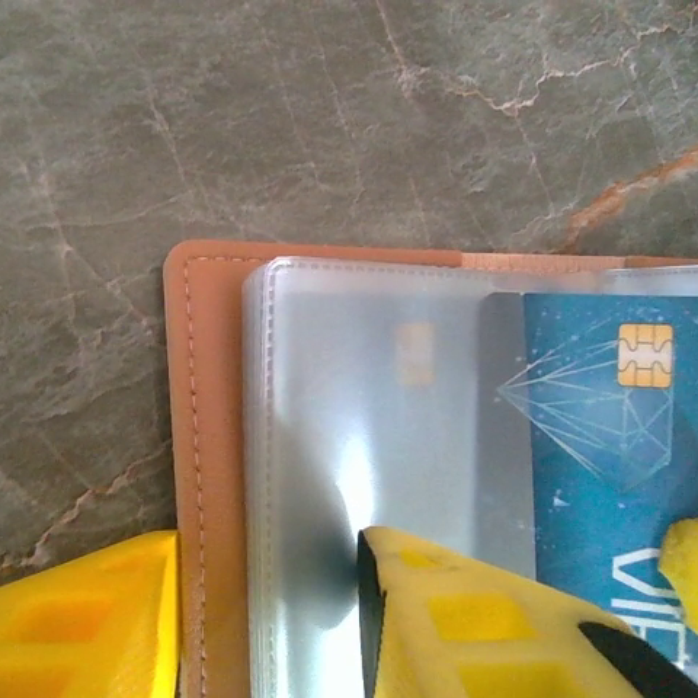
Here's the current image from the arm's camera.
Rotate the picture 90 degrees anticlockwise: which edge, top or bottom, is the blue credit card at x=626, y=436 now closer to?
top
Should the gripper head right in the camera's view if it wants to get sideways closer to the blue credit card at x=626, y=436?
yes
